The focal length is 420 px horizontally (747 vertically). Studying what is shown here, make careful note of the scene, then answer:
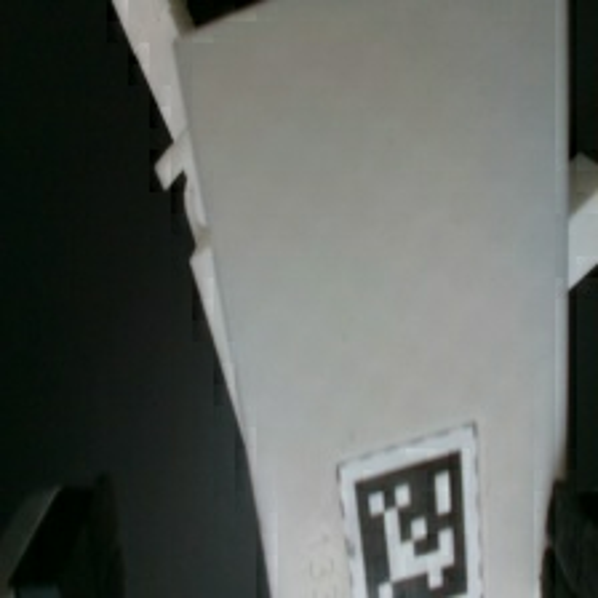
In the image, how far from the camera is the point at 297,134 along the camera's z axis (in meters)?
0.071

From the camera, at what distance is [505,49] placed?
0.068 m

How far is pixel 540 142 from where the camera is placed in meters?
0.071

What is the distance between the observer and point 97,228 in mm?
241

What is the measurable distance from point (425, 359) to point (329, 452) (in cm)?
2.1

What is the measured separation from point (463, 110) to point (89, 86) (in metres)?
0.212

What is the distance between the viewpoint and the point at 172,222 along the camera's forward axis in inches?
9.46

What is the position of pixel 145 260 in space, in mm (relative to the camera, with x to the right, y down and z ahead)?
(-92, -11, 245)

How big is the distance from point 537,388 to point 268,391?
0.051 meters

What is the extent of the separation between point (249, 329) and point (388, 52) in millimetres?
37

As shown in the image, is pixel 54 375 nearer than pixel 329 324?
No

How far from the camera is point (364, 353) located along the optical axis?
0.259 feet

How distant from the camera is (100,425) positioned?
270 mm

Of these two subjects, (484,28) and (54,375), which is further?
(54,375)

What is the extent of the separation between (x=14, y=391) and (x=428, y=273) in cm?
28.2

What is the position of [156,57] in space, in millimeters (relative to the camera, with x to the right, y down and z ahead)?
(-70, -64, 203)

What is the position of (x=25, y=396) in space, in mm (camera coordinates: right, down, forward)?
(-175, 36, 267)

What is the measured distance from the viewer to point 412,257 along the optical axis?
0.246 feet

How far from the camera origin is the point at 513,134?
0.232ft

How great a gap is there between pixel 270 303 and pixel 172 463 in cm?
22.1
